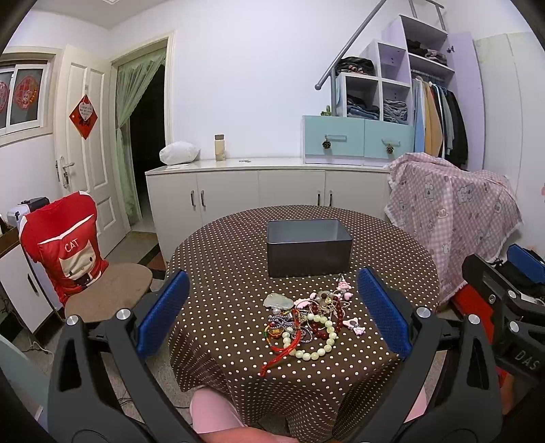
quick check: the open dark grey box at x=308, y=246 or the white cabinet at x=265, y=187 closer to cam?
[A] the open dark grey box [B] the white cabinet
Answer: [A] the open dark grey box
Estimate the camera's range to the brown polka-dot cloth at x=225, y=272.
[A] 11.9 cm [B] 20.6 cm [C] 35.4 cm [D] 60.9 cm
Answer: [C] 35.4 cm
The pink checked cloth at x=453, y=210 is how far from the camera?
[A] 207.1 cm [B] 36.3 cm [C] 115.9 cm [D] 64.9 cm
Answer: [D] 64.9 cm
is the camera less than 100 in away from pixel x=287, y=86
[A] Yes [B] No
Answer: [A] Yes
